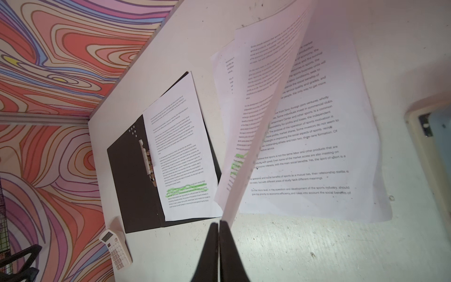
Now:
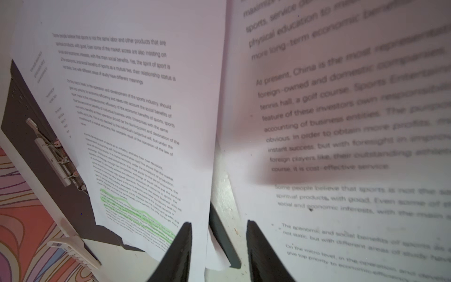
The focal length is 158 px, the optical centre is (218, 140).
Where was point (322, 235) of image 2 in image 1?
[263, 180]
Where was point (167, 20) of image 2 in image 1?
[215, 106]
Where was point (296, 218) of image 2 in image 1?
[254, 174]
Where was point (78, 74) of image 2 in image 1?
[175, 120]
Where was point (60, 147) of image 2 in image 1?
[149, 155]
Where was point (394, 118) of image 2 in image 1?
[272, 132]
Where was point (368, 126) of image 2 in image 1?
[267, 135]
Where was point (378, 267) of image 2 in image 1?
[282, 190]
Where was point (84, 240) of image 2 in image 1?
[126, 236]
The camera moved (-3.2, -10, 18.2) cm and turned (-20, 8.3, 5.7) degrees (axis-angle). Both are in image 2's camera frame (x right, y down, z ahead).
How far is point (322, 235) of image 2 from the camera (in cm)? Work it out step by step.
In image 1: (263, 180)
Lens distortion: small, but non-square pixels can throw off triangulation
Depth by eye ≈ 10.7 cm
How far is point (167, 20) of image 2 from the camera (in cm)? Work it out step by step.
In image 1: (215, 106)
Lens distortion: small, but non-square pixels can throw off triangulation
Depth by eye ≈ 9.8 cm
